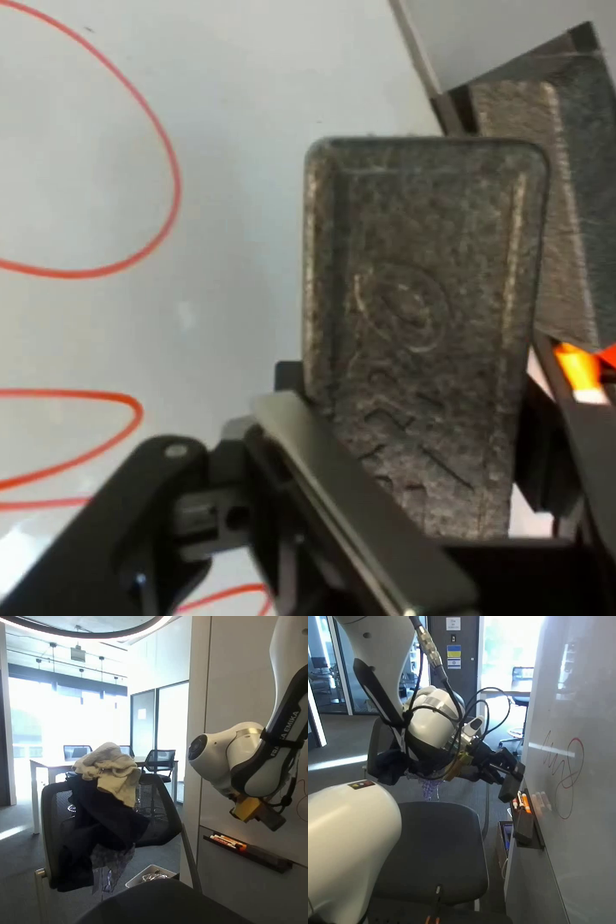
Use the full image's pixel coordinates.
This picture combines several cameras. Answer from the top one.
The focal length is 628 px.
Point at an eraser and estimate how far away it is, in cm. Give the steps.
Location: (419, 300)
Edges: (303, 335), (528, 339)
Span in pixels = √((528 − 303)² + (339 − 335)²) = 225 px
True span ≈ 4.9 cm
Distance = focal length × true span / span in pixels = 628 × 4.9 / 225 = 13.7 cm
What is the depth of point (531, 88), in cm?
24.1
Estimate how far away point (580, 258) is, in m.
0.266
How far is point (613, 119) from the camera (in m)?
0.245
